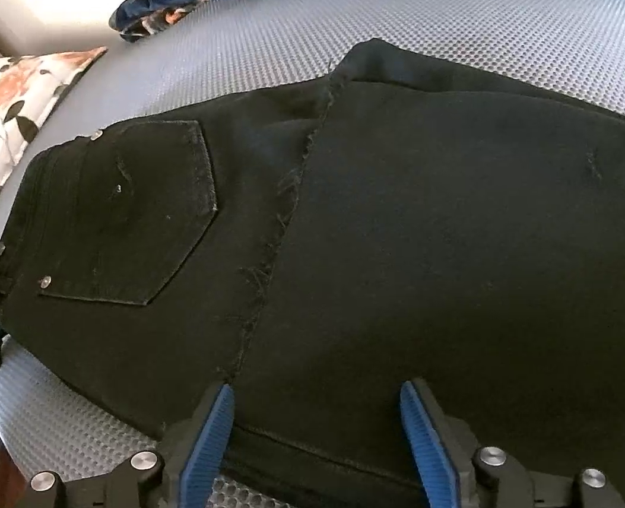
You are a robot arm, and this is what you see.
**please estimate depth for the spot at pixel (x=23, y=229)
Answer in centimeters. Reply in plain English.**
23.3 cm.

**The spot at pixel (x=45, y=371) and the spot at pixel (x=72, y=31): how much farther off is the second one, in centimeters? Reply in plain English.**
The gap is 41.8 cm.

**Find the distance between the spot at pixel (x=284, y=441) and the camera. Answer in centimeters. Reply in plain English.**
11.6 cm from the camera.

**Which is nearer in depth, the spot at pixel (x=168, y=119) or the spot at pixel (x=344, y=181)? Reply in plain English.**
the spot at pixel (x=344, y=181)

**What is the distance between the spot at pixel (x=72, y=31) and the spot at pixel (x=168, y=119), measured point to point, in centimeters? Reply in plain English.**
The distance is about 77.1 cm.

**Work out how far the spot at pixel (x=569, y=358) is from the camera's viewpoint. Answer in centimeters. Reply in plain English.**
Looks like 9.8 cm.

